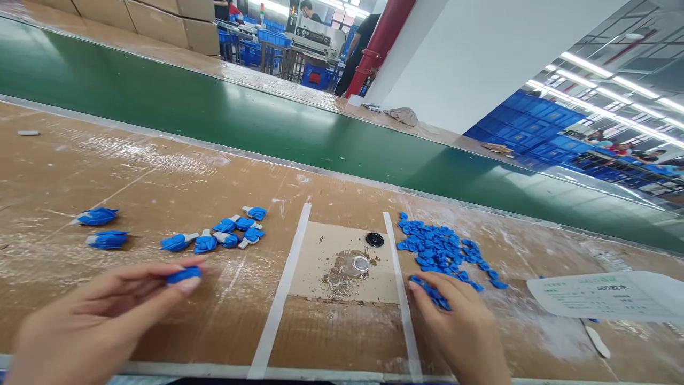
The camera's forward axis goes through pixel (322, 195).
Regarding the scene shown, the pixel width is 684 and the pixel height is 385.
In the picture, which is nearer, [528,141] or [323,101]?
[323,101]

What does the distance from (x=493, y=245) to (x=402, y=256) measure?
0.913 ft

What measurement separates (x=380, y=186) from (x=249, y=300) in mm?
405

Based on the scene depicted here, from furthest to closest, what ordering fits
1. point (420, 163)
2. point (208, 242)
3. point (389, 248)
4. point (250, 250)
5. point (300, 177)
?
1. point (420, 163)
2. point (300, 177)
3. point (389, 248)
4. point (250, 250)
5. point (208, 242)

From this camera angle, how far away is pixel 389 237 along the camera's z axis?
333 millimetres

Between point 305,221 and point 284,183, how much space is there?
12.4 cm

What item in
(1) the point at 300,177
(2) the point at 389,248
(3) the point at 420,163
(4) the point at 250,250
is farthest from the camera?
(3) the point at 420,163

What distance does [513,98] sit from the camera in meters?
1.389

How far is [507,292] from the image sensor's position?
0.319 meters

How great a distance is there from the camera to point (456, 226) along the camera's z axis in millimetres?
420

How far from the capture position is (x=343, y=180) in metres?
0.424

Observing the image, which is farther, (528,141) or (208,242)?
(528,141)

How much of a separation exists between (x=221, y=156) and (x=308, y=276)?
0.358m

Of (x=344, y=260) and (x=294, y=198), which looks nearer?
(x=344, y=260)

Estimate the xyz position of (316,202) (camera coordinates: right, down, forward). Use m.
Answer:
(-0.012, 0.019, 0.348)

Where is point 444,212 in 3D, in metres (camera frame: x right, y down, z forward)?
(0.322, 0.057, 0.448)

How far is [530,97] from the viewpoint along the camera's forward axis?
1321 millimetres

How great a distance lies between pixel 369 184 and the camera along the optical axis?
44.8 cm

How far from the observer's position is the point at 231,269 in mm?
226

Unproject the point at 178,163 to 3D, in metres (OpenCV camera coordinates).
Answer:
(-0.280, -0.083, 0.330)

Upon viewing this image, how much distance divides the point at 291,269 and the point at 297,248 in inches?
1.59

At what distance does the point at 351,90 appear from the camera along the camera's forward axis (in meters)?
1.588

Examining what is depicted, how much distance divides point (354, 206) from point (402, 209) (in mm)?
128
